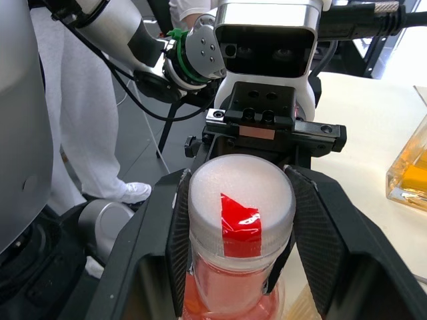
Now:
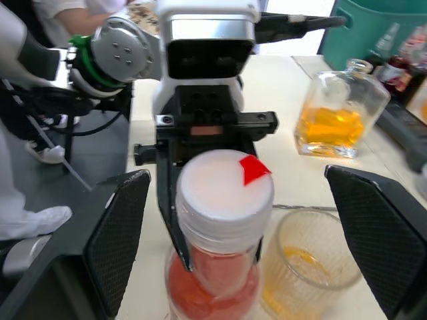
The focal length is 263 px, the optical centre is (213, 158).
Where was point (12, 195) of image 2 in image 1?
[111, 162]
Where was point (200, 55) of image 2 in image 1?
[257, 47]
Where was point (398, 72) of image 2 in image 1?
out of view
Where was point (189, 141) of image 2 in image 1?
[236, 141]
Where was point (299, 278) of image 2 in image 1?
out of view
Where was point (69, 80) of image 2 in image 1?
[162, 68]
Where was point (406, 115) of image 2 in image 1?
out of view
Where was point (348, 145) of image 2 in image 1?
out of view
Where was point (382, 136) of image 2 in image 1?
out of view
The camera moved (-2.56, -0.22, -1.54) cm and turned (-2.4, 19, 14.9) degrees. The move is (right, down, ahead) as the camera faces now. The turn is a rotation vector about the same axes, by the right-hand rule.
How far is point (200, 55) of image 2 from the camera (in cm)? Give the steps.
Same point in image 1: (257, 47)
Lens distortion: small
With the camera's turn undone = (257, 47) rotated by (2.4, -19, -14.9) degrees = (137, 35)
Shift in x = 137 - 200 = -63 px
Pixels from centre = 137 - 213 = -76 px
Depth = (focal length × move right - pixels from centre × move ahead) / shift = (263 × (-2.56) - (-76) × (-1.54)) / (-63) = (-673.28 - 117.04) / (-63) = -790.32 / (-63) = 12.5 cm
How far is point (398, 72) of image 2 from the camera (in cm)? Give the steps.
Same point in image 1: out of view, so can't triangulate
Depth by eye ≈ 50.1 cm
